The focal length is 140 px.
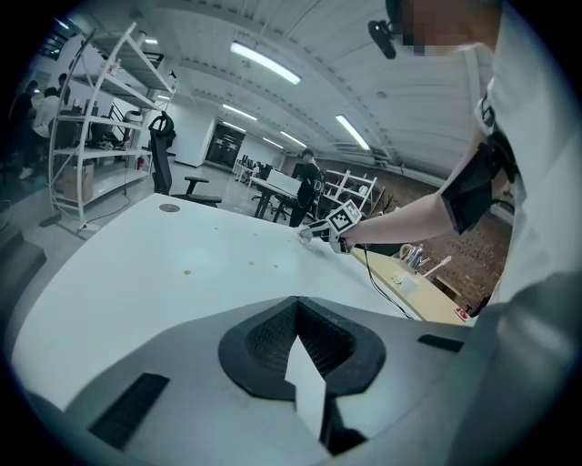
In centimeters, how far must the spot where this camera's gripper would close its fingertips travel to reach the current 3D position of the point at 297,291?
16.2

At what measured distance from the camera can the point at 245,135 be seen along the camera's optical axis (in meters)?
5.25

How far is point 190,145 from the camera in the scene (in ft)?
14.36

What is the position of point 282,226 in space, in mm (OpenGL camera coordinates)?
(-47, 16, -567)

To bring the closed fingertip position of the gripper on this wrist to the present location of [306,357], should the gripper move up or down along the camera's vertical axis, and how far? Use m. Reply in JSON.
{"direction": "down", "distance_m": 0.113}

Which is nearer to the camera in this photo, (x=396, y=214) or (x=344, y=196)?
(x=396, y=214)

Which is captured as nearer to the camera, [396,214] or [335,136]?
[396,214]

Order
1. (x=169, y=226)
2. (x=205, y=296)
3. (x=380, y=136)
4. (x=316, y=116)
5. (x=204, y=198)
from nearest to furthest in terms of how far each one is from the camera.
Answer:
(x=205, y=296) → (x=169, y=226) → (x=204, y=198) → (x=380, y=136) → (x=316, y=116)

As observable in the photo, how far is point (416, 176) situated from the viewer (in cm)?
252.0

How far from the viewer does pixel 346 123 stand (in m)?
2.23

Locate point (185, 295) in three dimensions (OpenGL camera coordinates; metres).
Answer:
(-0.146, -0.088, -0.146)

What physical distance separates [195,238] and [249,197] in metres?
3.94

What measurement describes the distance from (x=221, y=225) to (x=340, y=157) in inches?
214.65

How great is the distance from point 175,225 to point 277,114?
5123 millimetres

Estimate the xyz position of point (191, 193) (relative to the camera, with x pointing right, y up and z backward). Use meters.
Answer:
(-1.033, 0.370, -1.180)

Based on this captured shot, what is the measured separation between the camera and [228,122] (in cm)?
485.6

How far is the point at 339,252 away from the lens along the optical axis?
443 mm

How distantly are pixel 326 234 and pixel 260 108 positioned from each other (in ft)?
17.39

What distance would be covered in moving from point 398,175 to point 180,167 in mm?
7267

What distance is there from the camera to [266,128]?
4.98m

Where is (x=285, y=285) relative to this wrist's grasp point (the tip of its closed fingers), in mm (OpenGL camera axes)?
(-23, -56, -151)

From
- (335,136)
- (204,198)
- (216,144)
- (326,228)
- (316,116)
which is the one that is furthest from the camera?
(216,144)

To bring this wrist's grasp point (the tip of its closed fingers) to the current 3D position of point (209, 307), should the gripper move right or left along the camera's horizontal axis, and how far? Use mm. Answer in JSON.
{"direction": "left", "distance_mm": 119}

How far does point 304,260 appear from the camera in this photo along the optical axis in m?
0.38

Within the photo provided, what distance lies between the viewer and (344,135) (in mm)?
3425

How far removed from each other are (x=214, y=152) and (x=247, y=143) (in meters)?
1.66

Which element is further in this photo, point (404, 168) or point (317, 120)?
point (317, 120)
